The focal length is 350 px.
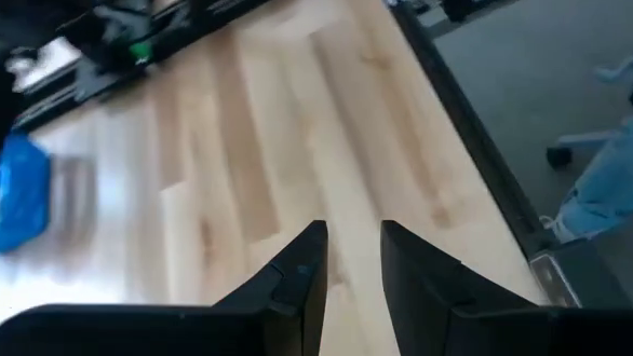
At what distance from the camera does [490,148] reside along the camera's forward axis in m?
0.289

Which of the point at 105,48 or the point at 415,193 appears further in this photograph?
the point at 105,48

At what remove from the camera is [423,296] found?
69mm

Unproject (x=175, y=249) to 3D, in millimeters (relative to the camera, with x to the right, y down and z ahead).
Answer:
(-149, 76, 372)

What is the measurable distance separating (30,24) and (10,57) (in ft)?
0.475

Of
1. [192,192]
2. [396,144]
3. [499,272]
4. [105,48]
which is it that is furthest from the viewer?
[105,48]

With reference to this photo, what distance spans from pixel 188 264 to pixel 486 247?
0.280 meters

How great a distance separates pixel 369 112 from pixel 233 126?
159 millimetres

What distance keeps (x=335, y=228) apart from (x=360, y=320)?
8.1 centimetres

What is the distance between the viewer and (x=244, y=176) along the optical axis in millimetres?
374

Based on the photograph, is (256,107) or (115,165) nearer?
(256,107)

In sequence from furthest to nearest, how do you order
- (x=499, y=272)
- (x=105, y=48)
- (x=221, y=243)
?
(x=105, y=48) → (x=221, y=243) → (x=499, y=272)

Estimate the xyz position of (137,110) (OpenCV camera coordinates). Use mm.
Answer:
(-242, -91, 477)

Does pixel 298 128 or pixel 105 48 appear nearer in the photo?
pixel 298 128

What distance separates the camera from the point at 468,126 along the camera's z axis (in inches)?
11.93

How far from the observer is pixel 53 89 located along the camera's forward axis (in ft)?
1.786

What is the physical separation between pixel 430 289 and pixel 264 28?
0.444 metres

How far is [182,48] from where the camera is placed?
485mm

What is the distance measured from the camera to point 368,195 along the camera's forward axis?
315mm

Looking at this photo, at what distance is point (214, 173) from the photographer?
39.0 centimetres

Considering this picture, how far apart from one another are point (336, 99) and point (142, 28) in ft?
1.032

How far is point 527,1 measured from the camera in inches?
35.94

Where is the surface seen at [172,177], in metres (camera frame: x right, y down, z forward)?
(-0.168, -0.001, 0.411)
